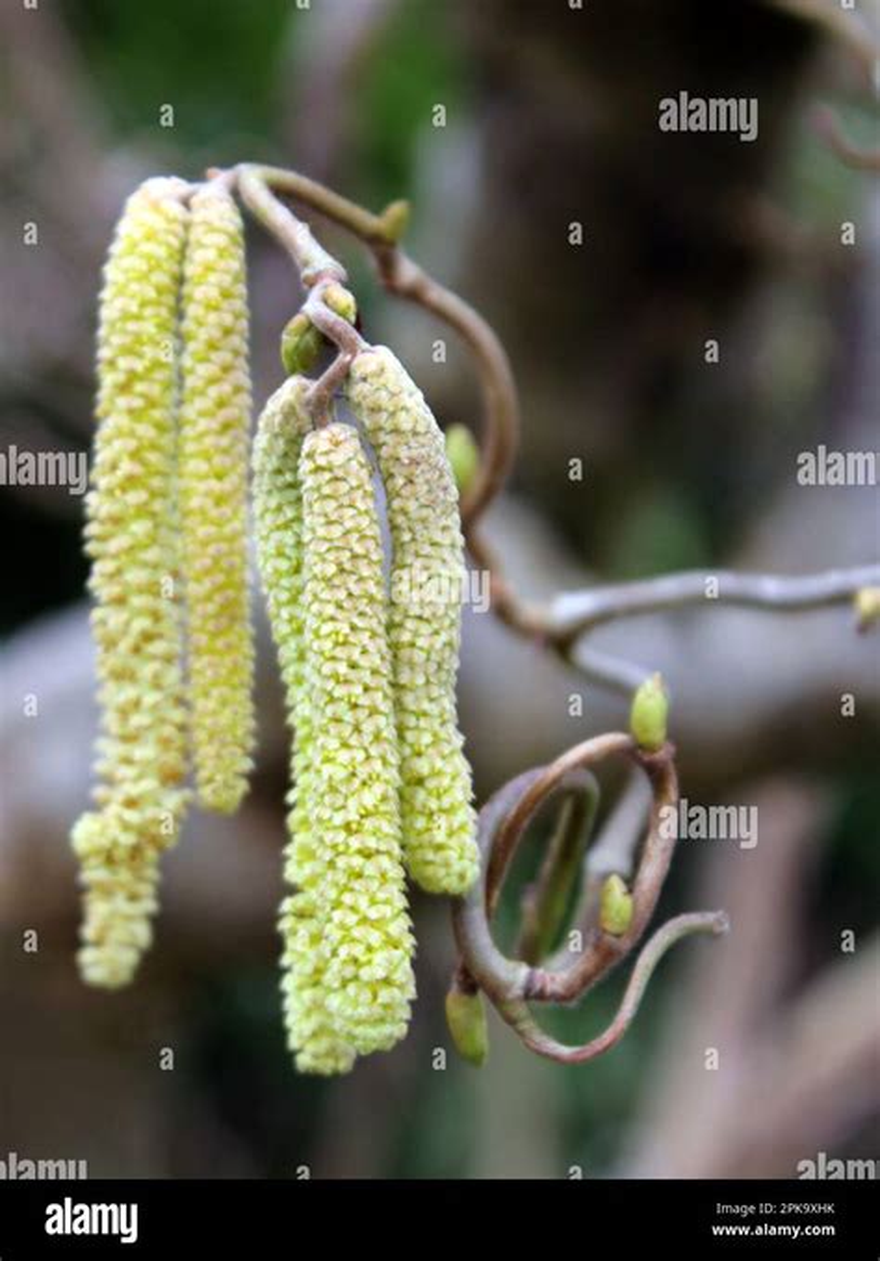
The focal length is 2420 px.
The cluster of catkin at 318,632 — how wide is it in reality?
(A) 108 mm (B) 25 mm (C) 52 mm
(B)
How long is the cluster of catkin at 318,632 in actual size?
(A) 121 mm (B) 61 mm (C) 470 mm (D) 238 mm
(B)
